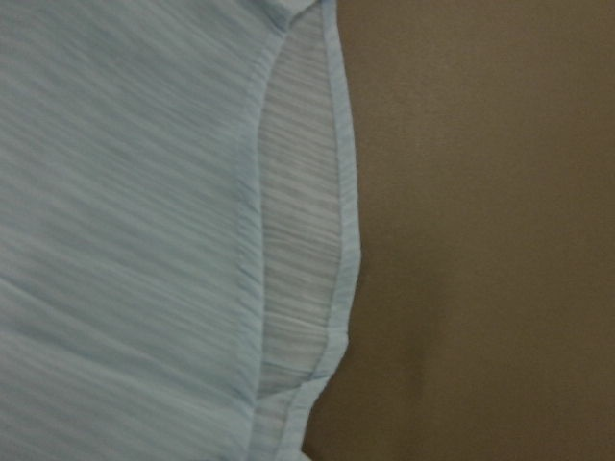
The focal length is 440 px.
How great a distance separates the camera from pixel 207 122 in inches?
6.90

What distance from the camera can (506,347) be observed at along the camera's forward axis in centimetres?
19.4

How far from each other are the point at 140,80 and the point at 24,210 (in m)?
0.064

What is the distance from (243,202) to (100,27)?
8.6 cm

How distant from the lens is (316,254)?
178 millimetres

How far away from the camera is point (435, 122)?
7.88 inches

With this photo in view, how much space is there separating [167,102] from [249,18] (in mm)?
50

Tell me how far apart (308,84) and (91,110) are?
0.086 meters

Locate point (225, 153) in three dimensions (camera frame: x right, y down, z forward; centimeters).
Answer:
(-3.3, -3.0, 17.5)

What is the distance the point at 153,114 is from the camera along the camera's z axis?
171 mm

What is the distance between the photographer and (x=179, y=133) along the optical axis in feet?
0.565

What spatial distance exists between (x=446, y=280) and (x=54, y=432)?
0.510 feet

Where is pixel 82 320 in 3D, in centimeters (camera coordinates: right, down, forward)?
(-7.9, 3.2, 15.5)

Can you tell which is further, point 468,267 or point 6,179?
point 468,267

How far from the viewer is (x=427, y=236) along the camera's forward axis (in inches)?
7.50

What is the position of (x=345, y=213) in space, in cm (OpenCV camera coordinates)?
(1.5, -0.6, 18.4)

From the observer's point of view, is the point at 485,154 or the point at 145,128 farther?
the point at 485,154

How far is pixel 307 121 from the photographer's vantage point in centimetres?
18.6

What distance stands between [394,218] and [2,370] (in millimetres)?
152

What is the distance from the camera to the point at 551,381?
0.198 meters

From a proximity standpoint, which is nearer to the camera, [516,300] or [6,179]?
[6,179]
